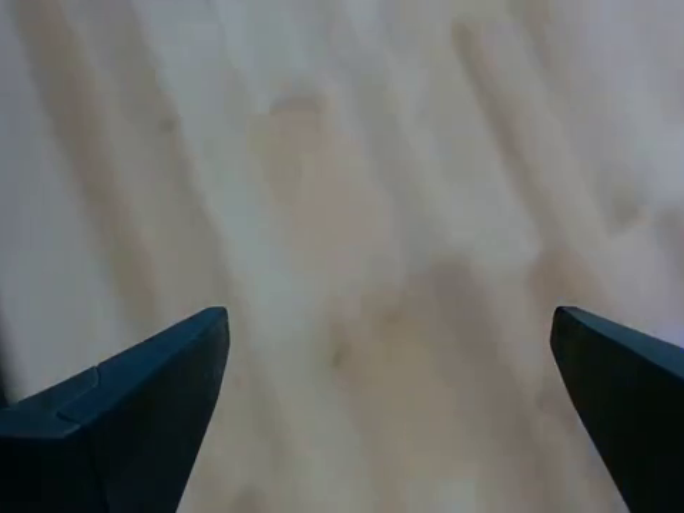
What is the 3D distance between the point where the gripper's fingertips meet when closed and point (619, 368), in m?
0.045

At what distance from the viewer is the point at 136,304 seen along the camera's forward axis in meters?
0.275

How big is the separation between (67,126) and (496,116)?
10.35 inches

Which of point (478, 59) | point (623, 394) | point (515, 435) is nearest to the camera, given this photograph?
point (623, 394)

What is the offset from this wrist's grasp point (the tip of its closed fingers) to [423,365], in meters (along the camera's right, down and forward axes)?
(0.033, 0.043, 0.154)

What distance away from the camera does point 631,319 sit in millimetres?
259

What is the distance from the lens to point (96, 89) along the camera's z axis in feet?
0.956

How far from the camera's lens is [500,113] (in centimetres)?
27.6

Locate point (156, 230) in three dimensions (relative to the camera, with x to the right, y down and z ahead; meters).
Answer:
(-0.110, -0.016, 0.279)

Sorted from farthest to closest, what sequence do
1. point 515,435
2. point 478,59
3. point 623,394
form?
1. point 478,59
2. point 515,435
3. point 623,394

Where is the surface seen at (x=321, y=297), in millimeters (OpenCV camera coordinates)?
(-12, 24, 270)

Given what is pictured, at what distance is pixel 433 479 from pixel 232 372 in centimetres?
12.8

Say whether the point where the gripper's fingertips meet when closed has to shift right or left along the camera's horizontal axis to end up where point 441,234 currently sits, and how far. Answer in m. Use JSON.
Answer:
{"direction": "right", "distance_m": 0.044}

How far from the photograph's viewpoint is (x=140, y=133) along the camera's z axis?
11.28 inches

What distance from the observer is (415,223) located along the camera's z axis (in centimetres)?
27.2

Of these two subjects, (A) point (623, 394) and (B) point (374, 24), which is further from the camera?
(B) point (374, 24)

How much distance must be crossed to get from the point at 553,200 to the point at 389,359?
134 millimetres

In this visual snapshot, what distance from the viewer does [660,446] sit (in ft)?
0.242

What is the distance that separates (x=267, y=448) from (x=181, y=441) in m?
0.194

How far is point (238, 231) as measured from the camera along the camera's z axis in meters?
0.277

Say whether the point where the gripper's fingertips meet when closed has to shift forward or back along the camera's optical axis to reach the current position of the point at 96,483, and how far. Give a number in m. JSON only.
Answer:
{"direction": "back", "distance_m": 0.047}

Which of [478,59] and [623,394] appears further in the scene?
[478,59]

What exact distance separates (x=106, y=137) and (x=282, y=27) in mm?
128

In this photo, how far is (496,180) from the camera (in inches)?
10.72

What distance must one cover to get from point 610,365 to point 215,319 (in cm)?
7.9

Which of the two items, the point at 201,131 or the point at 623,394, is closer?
the point at 623,394

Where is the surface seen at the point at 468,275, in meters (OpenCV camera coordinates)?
(0.073, 0.011, 0.267)
